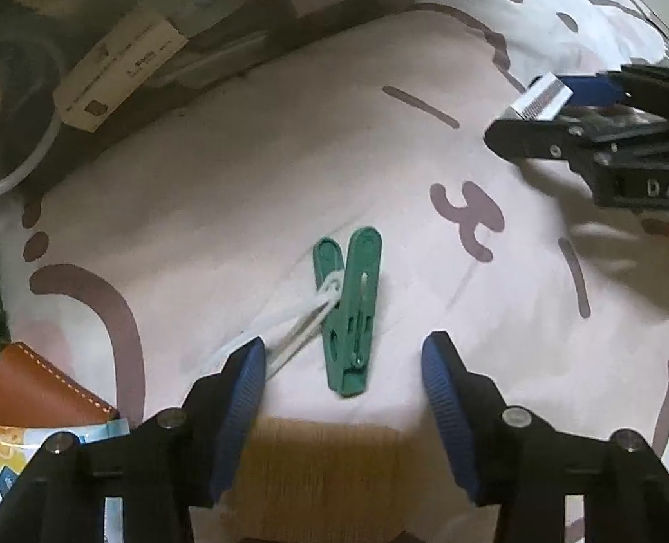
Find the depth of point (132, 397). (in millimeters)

116 mm

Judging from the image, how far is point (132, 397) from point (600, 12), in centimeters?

44.0 cm

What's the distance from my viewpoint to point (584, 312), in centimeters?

14.6 cm

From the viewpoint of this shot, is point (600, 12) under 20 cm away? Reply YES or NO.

NO

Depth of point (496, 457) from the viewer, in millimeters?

68 mm

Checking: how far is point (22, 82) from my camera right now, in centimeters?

9.2 cm

